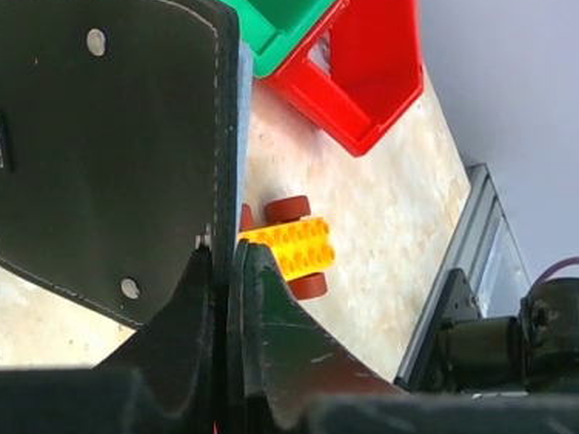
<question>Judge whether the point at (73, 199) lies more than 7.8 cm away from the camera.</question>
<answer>Yes.</answer>
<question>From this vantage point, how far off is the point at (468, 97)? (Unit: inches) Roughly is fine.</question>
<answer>Approximately 32 in.</answer>
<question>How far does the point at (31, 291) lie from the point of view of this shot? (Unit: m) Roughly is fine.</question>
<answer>Approximately 0.27 m.</answer>
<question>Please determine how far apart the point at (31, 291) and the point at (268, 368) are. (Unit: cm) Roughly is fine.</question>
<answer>Approximately 21 cm.</answer>
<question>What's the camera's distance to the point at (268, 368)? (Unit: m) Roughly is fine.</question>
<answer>Approximately 0.08 m.</answer>
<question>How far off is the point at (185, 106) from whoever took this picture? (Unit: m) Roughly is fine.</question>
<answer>Approximately 0.14 m.</answer>
